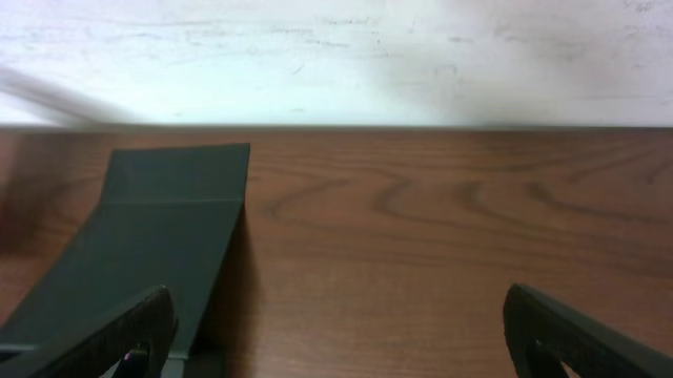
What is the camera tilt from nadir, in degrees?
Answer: 21
